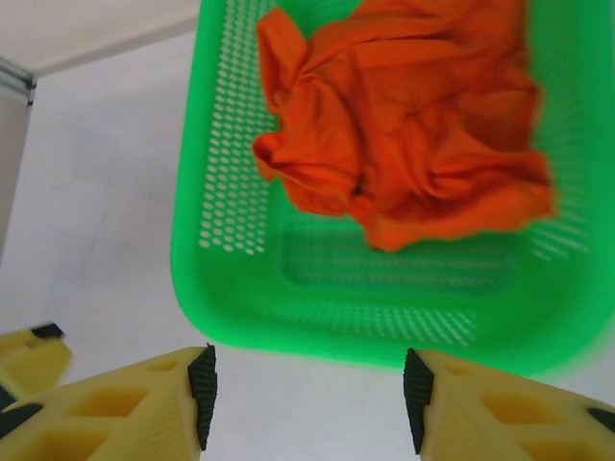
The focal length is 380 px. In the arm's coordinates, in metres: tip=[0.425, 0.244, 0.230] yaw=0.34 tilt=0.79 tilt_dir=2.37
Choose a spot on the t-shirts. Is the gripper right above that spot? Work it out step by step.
T-shirts: pixel (413, 125)
Going straight down, the gripper lands at: (406, 339)
Error right in the picture: about 0.006 m
Error up in the picture: about 0.147 m
Picture right, in the arm's axes = (cos(yaw), sin(yaw)) = (cos(0.34), sin(0.34)) = (0.943, 0.333)
Picture up, in the arm's axes = (-sin(yaw), cos(yaw)) = (-0.333, 0.943)
Move = error right * picture right + error up * picture up = 0.006 * (0.943, 0.333) + 0.147 * (-0.333, 0.943) = (-0.043, 0.141) m
Goal = tip + move = (0.425, 0.244) + (-0.043, 0.141) = (0.382, 0.385) m
Length of the move = sqrt((-0.043)^2 + 0.141^2) = 0.147 m
Lined up (within 0.02 m)? 0.147 >= 0.02, so no
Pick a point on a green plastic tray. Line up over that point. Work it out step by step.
Green plastic tray: pixel (226, 202)
Going straight down, the gripper lands at: (406, 339)
Error right in the picture: about -0.136 m
Error up in the picture: about 0.099 m
Picture right, in the arm's axes = (cos(yaw), sin(yaw)) = (cos(0.34), sin(0.34)) = (0.943, 0.333)
Picture up, in the arm's axes = (-sin(yaw), cos(yaw)) = (-0.333, 0.943)
Move = error right * picture right + error up * picture up = -0.136 * (0.943, 0.333) + 0.099 * (-0.333, 0.943) = (-0.161, 0.048) m
Goal = tip + move = (0.425, 0.244) + (-0.161, 0.048) = (0.264, 0.292) m
Length of the move = sqrt((-0.161)^2 + 0.048^2) = 0.168 m
Lined up already (within 0.02 m)? 0.168 >= 0.02, so no
